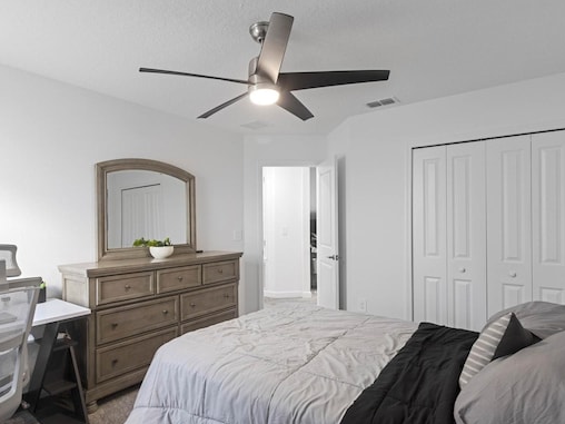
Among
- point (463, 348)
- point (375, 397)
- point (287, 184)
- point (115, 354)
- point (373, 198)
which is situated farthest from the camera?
point (287, 184)

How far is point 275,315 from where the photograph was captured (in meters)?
2.54

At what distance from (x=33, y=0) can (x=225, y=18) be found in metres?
0.98

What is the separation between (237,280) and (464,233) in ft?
7.38

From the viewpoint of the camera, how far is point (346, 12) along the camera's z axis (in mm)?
2082

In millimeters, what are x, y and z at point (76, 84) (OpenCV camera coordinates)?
(-1695, -1049, 2956)

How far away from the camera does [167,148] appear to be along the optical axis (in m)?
3.82

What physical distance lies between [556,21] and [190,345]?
2792mm

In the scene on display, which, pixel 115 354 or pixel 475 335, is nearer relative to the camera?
pixel 475 335

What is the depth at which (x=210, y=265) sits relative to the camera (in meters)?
3.57

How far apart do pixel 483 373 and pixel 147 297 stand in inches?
94.8

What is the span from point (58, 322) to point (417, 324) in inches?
91.6

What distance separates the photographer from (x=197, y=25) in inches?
84.0

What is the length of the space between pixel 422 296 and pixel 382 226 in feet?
2.60

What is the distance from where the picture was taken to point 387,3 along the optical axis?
6.63 feet

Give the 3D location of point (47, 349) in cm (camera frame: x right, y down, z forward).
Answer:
(-161, 95, 242)

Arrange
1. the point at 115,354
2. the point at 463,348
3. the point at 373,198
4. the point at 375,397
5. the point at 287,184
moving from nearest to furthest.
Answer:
the point at 375,397 < the point at 463,348 < the point at 115,354 < the point at 373,198 < the point at 287,184

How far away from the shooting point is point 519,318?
1896mm

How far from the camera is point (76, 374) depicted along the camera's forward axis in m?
2.42

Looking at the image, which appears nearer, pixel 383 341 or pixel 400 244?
pixel 383 341

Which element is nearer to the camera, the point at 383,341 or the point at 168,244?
the point at 383,341

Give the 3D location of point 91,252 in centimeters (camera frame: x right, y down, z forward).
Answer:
(-165, 35, 310)

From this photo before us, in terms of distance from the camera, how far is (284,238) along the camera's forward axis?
645 cm
